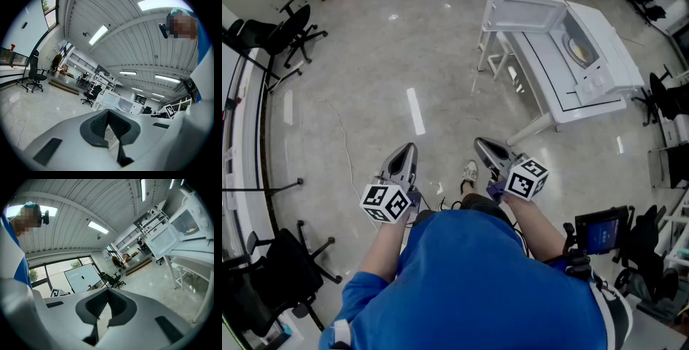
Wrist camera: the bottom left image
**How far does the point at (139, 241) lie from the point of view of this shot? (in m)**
3.628 m

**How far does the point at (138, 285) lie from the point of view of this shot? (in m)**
1.421 m

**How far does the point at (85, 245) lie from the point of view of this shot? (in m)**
2.857 m

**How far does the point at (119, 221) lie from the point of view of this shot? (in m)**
2.392 m

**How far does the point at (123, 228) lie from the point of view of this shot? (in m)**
3.036 m

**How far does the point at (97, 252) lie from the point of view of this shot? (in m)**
3.810 m

